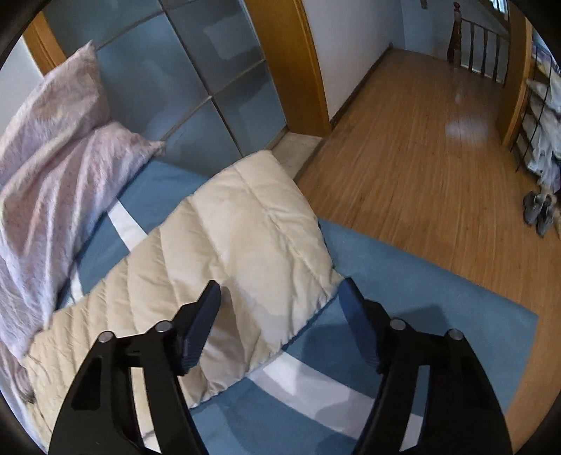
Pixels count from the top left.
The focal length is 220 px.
The point at (352, 317) — depth?
Answer:
9.1 cm.
What's nearer the camera in this picture, the point at (170, 123) or the point at (140, 295)?
Answer:
The point at (140, 295).
Give me the range from the camera to the point at (271, 383).
Answer:
9.8 cm.
camera to the point at (242, 397) distance pls
Answer:
9.6 cm.
So how far away from us is the point at (201, 270) in this picture?
Answer:
12.9 cm.
What distance separates the point at (221, 197) from the camera?
Answer:
15.2 cm.
Work out how far the point at (201, 270) is from the point at (242, 397).
Answer:
8.4 cm.
For the log: distance between the point at (170, 123) and the point at (140, 295)?
Answer:
86.8 cm.
